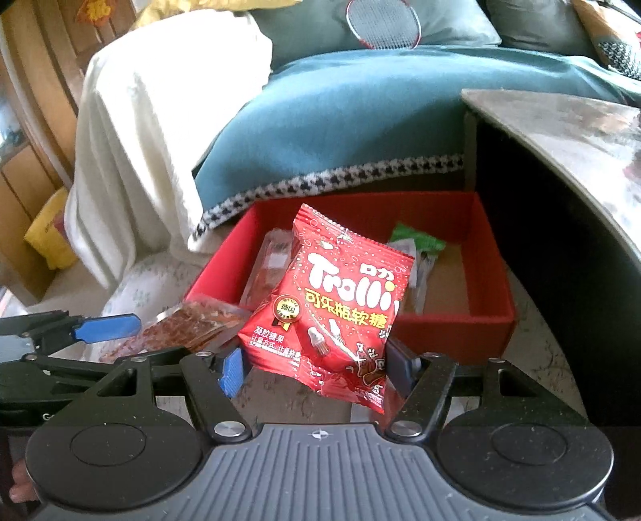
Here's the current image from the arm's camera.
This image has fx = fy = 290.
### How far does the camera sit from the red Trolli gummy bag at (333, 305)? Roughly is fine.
It's 0.13 m away.

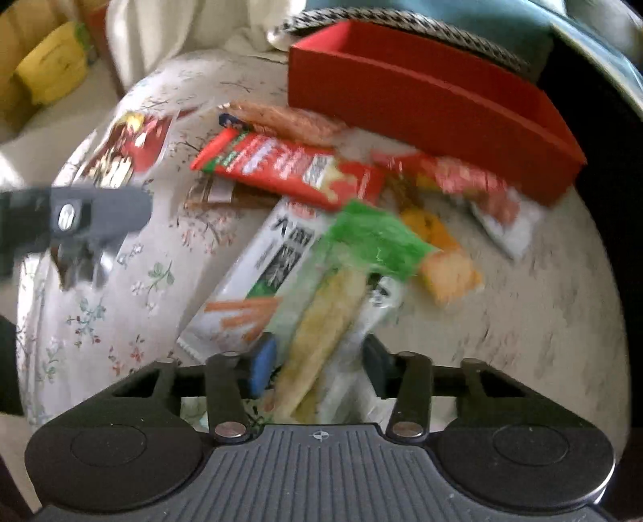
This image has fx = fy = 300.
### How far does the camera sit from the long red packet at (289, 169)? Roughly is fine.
It's 0.20 m away.

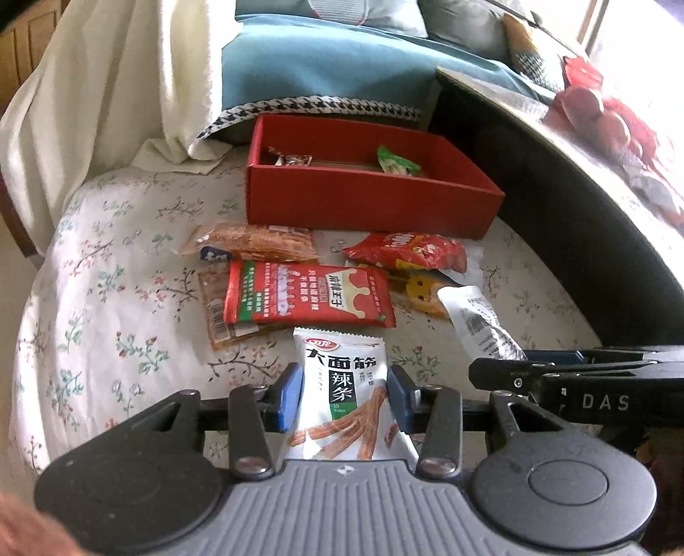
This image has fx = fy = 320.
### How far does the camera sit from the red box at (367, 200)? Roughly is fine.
It's 0.30 m away.

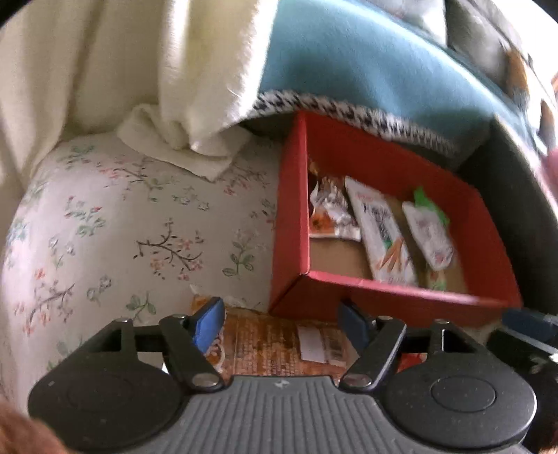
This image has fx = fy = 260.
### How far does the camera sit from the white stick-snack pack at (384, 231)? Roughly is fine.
It's 0.24 m away.

